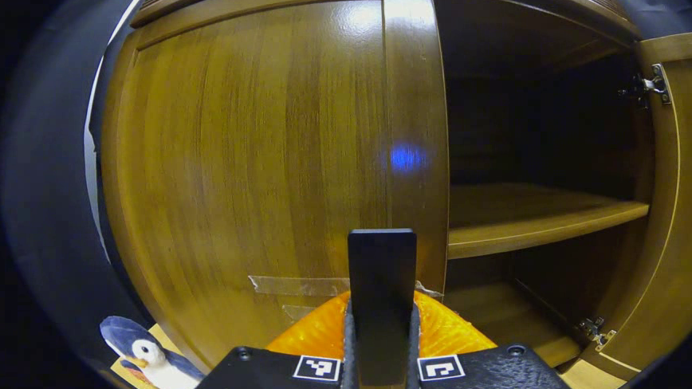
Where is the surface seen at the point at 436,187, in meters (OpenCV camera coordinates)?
(0.048, -0.004, 0.130)

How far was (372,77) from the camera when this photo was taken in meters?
0.123

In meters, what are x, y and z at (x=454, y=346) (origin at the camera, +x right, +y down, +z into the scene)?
(0.037, 0.065, 0.073)

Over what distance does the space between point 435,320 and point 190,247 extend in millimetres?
156

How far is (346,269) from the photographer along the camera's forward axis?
0.470 ft

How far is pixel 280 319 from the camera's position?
15.6 centimetres

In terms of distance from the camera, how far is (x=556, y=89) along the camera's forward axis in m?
0.267

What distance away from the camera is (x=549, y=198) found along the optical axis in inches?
9.12

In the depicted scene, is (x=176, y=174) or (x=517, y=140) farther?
(x=517, y=140)

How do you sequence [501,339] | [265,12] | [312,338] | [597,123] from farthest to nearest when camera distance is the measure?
1. [501,339]
2. [597,123]
3. [265,12]
4. [312,338]

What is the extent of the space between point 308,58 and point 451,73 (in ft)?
1.145

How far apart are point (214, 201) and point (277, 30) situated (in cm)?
12.2

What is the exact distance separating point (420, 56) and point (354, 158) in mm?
76

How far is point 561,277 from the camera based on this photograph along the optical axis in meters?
0.290

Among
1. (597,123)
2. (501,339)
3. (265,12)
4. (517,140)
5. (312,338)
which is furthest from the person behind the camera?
(517,140)

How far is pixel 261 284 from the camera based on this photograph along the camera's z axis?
15.0 cm

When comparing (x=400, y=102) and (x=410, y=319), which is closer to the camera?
(x=410, y=319)

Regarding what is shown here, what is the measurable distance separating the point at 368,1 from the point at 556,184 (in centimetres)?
39.4

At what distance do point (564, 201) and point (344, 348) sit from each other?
10.87 inches

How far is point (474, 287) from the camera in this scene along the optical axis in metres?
0.481

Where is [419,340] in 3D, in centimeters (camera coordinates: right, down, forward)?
(2.5, 6.4, 7.9)

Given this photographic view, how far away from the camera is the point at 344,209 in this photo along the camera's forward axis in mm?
137

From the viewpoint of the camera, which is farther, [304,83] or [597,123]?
[597,123]
